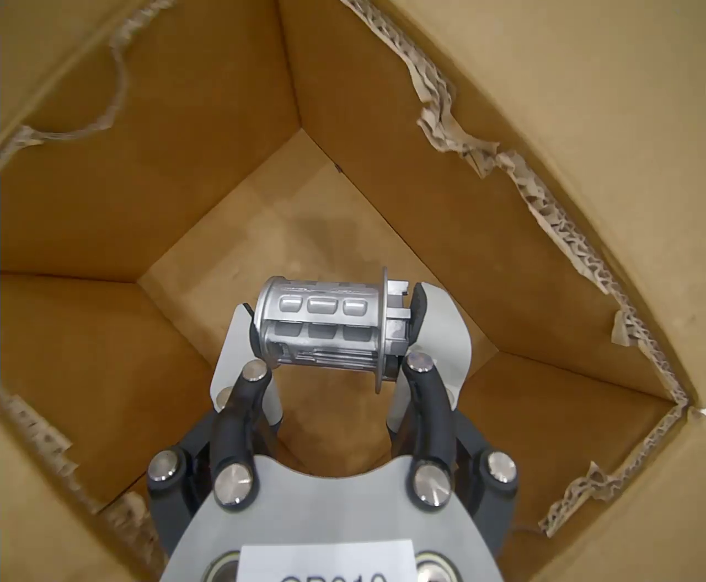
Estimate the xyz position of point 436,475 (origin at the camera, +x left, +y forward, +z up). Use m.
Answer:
(-0.021, 0.060, -0.042)

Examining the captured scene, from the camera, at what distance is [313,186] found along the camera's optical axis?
257 millimetres

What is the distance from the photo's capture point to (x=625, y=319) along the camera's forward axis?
0.351ft

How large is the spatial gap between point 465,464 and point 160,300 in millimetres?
283

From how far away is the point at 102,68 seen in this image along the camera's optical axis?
0.109m

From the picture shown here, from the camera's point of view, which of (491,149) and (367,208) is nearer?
(491,149)

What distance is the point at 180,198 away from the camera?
21.9 centimetres

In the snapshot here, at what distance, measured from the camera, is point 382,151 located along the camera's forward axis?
6.87 inches

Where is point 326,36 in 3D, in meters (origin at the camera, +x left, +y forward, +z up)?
(0.009, 0.131, 0.137)

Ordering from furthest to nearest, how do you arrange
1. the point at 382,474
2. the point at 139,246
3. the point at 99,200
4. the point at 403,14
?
the point at 139,246, the point at 99,200, the point at 403,14, the point at 382,474

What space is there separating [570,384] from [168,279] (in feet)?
1.131

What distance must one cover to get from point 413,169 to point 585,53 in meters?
0.091

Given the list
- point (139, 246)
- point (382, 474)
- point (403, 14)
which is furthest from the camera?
point (139, 246)

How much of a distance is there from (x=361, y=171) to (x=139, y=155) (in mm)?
157

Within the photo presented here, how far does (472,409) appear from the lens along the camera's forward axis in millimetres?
230

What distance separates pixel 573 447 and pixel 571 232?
0.126 metres

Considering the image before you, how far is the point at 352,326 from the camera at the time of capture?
107mm

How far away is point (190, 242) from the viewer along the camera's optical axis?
0.258 meters

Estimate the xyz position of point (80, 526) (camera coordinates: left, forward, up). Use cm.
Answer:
(11.0, 10.1, -9.7)

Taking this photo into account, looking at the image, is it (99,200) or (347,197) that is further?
(347,197)

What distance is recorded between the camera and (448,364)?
0.086m

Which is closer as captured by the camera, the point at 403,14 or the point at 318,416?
the point at 403,14

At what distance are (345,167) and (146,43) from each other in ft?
0.531
